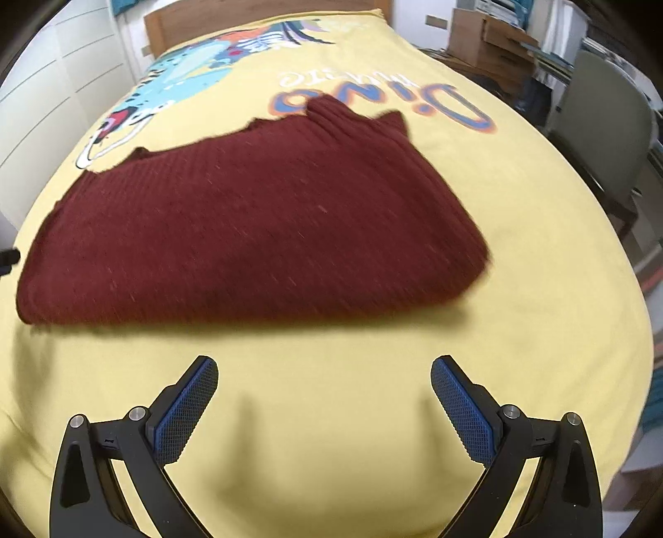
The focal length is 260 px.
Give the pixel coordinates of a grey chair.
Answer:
[605,123]

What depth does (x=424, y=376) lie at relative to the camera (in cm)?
13.6

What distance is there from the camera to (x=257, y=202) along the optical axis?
171mm

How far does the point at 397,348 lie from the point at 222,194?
164 mm

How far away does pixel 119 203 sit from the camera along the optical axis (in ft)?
0.59

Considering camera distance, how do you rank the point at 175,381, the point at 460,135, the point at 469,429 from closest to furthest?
the point at 469,429
the point at 175,381
the point at 460,135

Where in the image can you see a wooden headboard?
(268, 12)

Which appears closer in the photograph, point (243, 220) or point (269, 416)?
point (269, 416)

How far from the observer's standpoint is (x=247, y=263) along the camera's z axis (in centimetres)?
15.4

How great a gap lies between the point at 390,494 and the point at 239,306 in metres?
0.14

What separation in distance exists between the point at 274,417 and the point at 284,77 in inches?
21.30

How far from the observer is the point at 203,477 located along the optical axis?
106 millimetres

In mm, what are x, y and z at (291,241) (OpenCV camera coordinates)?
(-23, -26, 160)

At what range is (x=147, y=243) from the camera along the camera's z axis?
0.16 m

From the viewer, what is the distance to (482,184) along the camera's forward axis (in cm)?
21.0

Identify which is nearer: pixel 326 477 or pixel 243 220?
pixel 326 477

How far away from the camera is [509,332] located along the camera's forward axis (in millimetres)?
146

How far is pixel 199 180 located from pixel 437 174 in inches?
7.39

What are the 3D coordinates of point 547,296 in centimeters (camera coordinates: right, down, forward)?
(18.4, 1.2, 15.6)
